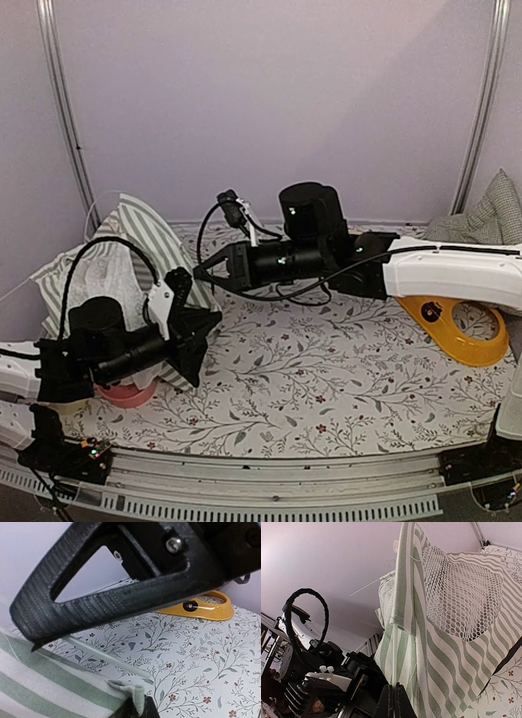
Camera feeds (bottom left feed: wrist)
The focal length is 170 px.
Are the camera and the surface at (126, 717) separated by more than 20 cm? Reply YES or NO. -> NO.
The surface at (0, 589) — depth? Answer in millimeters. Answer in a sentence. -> The range from the camera to the surface at (0, 589) is 454 mm.
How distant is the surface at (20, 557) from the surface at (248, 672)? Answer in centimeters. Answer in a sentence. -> The actual distance between the surface at (248, 672) and the surface at (20, 557) is close to 75.9 cm.
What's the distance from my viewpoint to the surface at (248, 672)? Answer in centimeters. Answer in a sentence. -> The surface at (248, 672) has a depth from the camera of 33.7 cm.
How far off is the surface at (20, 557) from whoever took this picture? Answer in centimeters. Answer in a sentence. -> The surface at (20, 557) sits 46.8 cm from the camera.
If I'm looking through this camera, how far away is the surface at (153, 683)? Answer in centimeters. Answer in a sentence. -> From the viewpoint of this photo, the surface at (153, 683) is 34.4 cm away.
